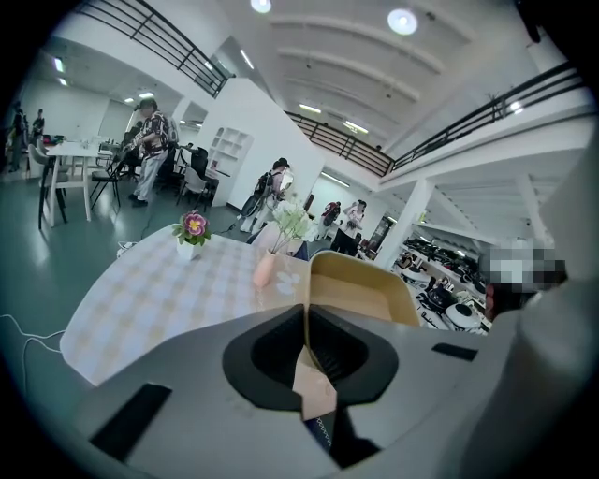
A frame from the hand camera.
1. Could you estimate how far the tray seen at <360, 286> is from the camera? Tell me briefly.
The tray seen at <360, 286> sits about 0.17m away.
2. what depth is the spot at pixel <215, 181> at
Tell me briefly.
It's roughly 2.78m from the lens.
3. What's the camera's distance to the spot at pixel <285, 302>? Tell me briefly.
Close to 0.44m.
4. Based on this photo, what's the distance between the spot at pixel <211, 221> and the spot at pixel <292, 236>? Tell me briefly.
Just about 2.66m.
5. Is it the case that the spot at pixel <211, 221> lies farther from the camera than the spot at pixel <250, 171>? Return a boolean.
false
